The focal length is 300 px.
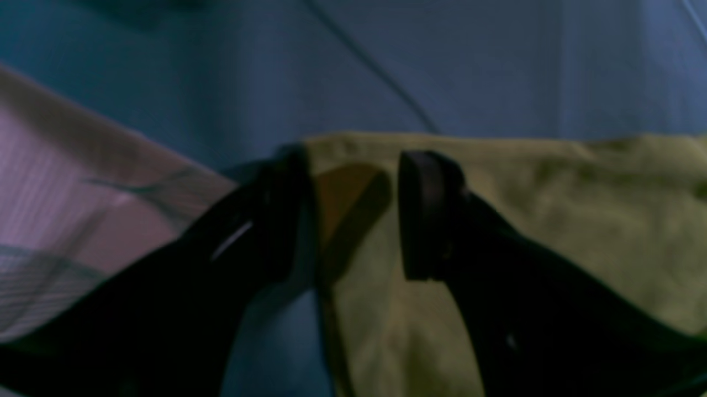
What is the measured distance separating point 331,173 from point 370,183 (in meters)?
0.016

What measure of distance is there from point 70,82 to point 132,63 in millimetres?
20

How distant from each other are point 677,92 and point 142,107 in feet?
0.791

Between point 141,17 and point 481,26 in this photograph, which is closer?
point 141,17

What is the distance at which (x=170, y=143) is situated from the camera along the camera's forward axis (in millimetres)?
105

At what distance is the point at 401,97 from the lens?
0.121m

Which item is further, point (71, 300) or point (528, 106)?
point (528, 106)

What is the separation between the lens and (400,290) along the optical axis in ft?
0.419

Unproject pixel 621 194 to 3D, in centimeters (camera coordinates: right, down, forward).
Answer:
(13.0, -0.3, 14.7)

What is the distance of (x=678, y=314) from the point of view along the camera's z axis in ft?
0.535

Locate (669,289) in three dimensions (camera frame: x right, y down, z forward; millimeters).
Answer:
(168, 48, 160)

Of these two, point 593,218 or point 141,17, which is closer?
point 141,17

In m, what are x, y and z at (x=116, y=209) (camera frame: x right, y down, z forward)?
(-0.083, 0.003, 0.102)

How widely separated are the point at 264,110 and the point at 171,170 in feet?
0.127

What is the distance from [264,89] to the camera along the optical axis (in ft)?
0.361

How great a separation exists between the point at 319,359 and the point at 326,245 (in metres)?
0.048

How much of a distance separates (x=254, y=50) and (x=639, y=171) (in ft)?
0.605

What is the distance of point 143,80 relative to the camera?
0.102m

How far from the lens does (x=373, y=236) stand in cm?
12.3

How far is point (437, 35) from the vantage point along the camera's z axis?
12.1cm

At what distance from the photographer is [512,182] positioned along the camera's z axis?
134 millimetres
